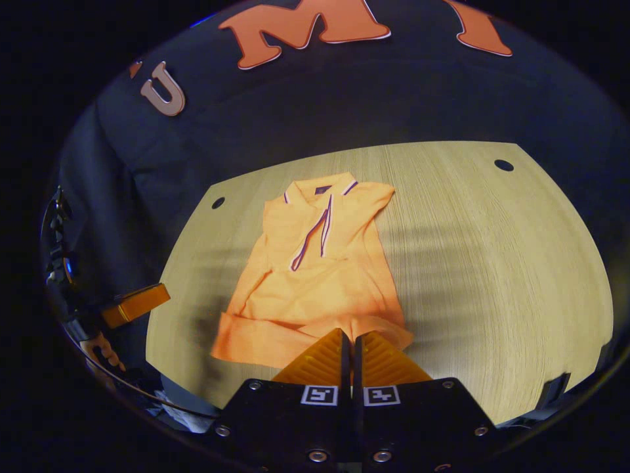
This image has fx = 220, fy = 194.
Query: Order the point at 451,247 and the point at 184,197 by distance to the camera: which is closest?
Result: the point at 451,247
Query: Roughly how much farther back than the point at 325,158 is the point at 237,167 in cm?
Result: 9.6 cm
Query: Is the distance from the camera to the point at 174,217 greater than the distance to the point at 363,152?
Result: yes
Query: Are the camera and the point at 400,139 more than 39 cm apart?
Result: yes
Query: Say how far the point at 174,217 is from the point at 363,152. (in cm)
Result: 85.7 cm
